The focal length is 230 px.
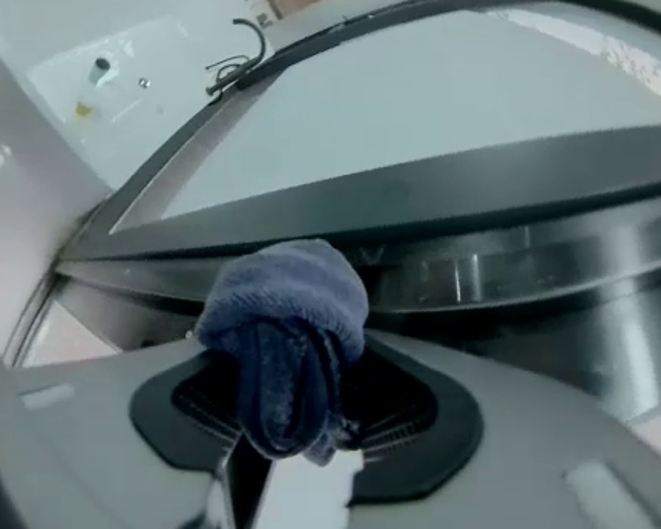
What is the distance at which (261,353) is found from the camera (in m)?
0.08

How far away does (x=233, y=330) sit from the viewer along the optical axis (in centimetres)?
7.9

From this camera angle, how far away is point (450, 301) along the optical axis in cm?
12.2

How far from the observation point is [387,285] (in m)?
0.14

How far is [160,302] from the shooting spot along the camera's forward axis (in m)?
0.20

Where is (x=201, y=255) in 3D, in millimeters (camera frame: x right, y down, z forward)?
(-123, -5, 204)

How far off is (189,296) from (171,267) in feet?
0.19

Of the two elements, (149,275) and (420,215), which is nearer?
(420,215)

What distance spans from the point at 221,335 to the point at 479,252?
0.14 meters

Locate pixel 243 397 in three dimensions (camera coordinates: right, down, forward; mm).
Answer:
(-33, 54, 85)

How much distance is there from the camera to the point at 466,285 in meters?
0.12

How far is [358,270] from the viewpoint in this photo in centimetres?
15.0

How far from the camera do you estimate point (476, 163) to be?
0.459 feet

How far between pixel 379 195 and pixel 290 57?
165.7 cm

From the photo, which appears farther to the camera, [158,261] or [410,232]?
[158,261]

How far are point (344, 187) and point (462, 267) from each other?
3.96 inches

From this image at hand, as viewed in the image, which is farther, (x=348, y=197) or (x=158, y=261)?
(x=158, y=261)

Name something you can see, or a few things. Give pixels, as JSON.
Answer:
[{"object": "dark blue terry cloth", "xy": [275, 324]}]
